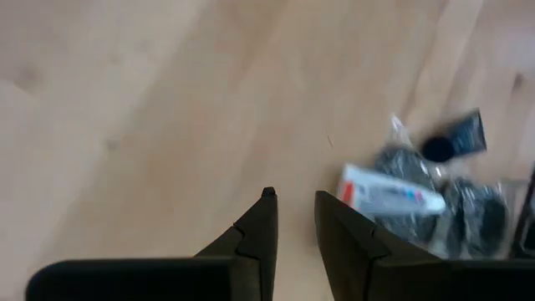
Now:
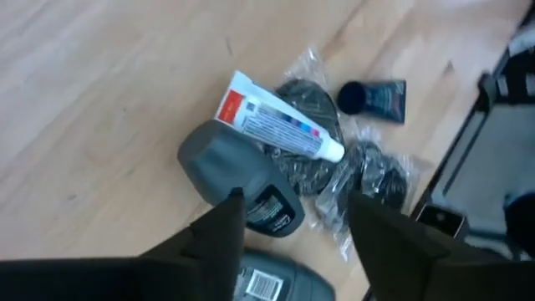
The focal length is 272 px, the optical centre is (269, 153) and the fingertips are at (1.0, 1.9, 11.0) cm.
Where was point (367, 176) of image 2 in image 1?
[467, 212]
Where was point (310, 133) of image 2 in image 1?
[414, 198]
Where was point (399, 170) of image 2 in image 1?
[496, 197]
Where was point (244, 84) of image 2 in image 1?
[354, 174]
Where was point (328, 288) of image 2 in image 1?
out of view
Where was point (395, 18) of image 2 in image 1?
[456, 59]
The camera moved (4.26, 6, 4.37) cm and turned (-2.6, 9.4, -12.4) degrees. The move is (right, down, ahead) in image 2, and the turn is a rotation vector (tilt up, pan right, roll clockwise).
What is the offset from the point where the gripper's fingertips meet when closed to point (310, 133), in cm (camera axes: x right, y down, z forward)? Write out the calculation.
Match in image 1: (414, 198)
Lens distortion: small
Corrected for the turn = (414, 198) rotated by (2.6, -9.4, 12.4) degrees = (350, 206)
Shift in y = 206 − 133 = 73 px
Pixels from centre = 206 − 153 = 53 px
Depth = (focal length × move down − pixels from centre × move ahead) ÷ shift = (272 × 6 − 53 × 4.37) ÷ 73 = (1632 − 231.61) ÷ 73 = 1400.39 ÷ 73 = 19.2 cm
Right of the camera = (x − centre x) × depth ÷ focal length = (310 − 269) × 19.2 ÷ 272 = 2.9 cm
Down from the camera = (y − centre y) × depth ÷ focal length = (133 − 153) × 19.2 ÷ 272 = -1.4 cm
Offset = (right, down, depth) − fingertips = (2.9, -1.4, 19.2) − (1.0, 1.9, 11.0) = (1.9, -3.3, 8.2) cm
Would the fingertips close on that exact spot? no
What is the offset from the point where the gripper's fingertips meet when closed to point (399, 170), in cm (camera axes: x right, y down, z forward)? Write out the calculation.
Match in image 1: (496, 197)
Lens distortion: small
Corrected for the turn = (496, 197) rotated by (2.6, -9.4, 12.4) degrees = (416, 218)
Shift in y = 218 − 170 = 48 px
Pixels from centre = 218 − 153 = 65 px
Depth = (focal length × move down − pixels from centre × move ahead) ÷ shift = (272 × 6 − 65 × 4.37) ÷ 48 = (1632 − 284.05) ÷ 48 = 1347.95 ÷ 48 = 28.1 cm
Right of the camera ≈ 13.6 cm
Down from the camera ≈ 1.8 cm
Offset = (right, down, depth) − fingertips = (13.6, 1.8, 28.1) − (1.0, 1.9, 11.0) = (12.6, -0.1, 17.1) cm
Would the fingertips close on that exact spot? no
